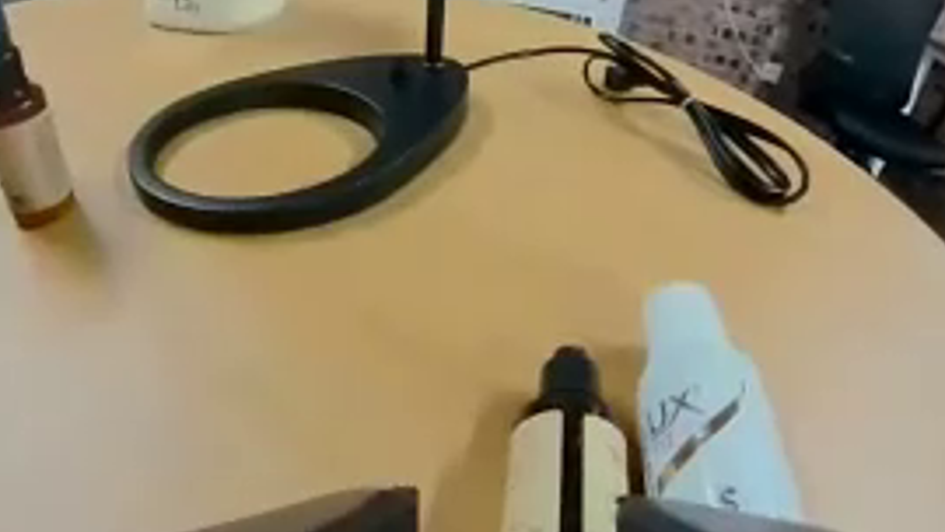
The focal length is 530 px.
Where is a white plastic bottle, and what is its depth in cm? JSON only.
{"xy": [712, 442], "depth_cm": 12.0}
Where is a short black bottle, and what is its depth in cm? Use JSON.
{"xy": [572, 453], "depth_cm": 13.2}
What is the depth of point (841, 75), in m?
1.65
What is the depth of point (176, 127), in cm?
26.1
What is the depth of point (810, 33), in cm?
209.3
